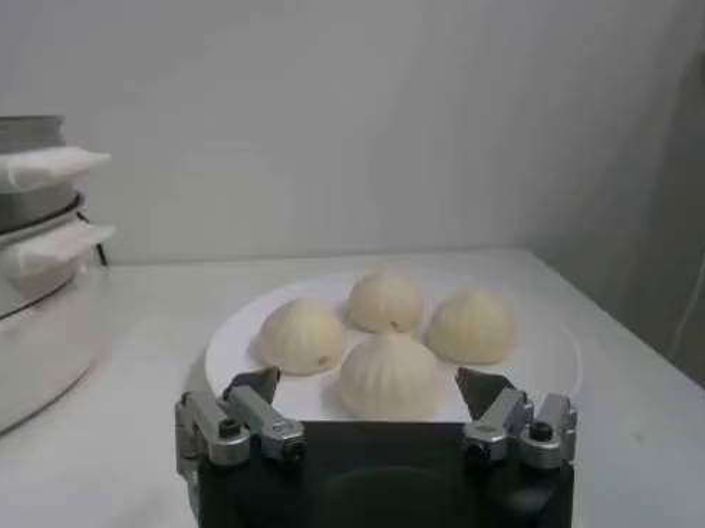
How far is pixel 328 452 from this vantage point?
0.489 ft

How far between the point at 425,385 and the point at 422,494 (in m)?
0.208

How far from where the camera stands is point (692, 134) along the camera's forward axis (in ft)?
2.116

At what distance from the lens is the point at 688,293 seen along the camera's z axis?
0.731 m

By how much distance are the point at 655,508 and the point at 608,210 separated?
0.492 metres

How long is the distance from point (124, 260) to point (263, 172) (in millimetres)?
247

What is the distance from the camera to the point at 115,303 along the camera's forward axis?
0.569 m

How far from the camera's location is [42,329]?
35.6cm

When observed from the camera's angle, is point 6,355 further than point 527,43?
No

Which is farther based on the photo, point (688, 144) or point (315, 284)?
point (688, 144)

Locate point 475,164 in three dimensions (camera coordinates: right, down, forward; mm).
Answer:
(170, -137, 649)

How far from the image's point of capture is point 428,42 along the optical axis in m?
0.595

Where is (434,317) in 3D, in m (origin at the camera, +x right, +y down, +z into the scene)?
(0.075, 0.049, 0.431)

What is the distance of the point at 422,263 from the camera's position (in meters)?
0.669

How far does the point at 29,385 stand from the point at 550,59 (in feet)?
2.176

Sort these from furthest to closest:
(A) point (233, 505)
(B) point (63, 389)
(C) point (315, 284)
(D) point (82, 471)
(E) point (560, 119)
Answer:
(E) point (560, 119)
(C) point (315, 284)
(B) point (63, 389)
(D) point (82, 471)
(A) point (233, 505)

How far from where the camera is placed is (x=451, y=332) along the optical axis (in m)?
0.406

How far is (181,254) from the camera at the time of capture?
26.92 inches

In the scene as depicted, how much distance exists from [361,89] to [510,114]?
0.202 meters

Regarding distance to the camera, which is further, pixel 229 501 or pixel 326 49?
pixel 326 49

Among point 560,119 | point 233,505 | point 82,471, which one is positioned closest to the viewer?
point 233,505

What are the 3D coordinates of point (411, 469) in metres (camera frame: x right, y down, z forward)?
(0.018, 0.062, 0.141)

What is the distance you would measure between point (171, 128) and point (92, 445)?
428 mm
